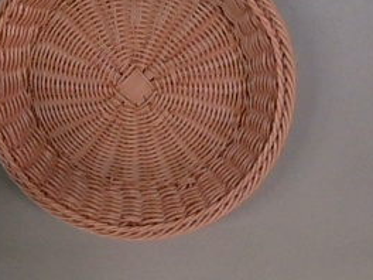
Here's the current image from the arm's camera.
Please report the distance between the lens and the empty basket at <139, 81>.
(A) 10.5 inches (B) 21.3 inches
B
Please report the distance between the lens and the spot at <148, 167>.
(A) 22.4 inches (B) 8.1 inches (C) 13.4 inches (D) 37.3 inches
A
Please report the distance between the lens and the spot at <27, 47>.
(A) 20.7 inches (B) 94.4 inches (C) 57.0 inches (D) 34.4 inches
A
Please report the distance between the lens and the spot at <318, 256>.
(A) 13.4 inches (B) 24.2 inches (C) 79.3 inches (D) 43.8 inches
B
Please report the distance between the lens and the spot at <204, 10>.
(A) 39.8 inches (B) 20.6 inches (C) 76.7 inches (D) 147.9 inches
B
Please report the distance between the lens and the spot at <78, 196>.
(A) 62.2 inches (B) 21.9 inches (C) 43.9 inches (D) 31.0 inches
B
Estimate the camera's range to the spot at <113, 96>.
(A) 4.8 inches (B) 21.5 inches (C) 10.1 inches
B
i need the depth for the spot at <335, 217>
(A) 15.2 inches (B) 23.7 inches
B
